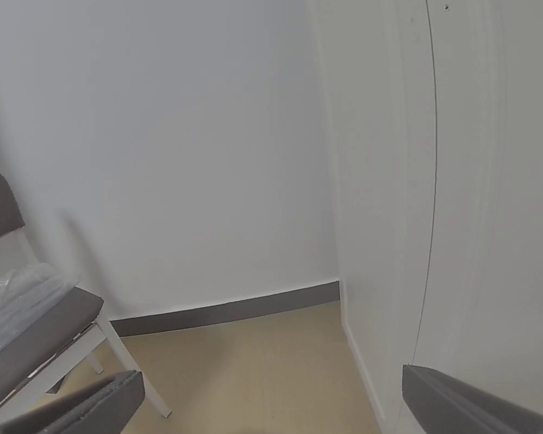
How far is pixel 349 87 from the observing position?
0.384 m

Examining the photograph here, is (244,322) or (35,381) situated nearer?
(35,381)

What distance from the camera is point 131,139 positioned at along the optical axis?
749mm

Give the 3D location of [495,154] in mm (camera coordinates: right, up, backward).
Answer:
(144, 42, -151)

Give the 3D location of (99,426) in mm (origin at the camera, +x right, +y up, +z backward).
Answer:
(-48, -58, -58)

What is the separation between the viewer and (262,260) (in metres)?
0.932

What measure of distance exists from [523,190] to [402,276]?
21.4cm

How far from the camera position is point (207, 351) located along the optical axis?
2.954 ft

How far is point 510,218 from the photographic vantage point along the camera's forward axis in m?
0.147

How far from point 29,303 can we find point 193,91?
66.6 centimetres

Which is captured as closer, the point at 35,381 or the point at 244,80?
the point at 35,381

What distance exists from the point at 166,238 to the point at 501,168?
34.51 inches

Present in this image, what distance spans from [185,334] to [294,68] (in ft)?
3.207

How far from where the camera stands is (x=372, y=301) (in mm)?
464

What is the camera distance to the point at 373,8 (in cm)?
24.8

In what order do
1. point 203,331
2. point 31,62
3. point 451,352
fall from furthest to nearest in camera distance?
1. point 203,331
2. point 31,62
3. point 451,352

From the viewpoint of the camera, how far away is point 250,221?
34.43 inches

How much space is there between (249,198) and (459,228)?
68.4 centimetres

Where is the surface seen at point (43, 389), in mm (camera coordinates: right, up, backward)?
(-444, -328, -388)

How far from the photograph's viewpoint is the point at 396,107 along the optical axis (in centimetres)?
26.6

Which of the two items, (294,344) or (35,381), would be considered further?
(294,344)

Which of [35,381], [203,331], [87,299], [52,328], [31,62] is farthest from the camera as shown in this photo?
[203,331]

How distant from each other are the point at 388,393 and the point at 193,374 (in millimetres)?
638
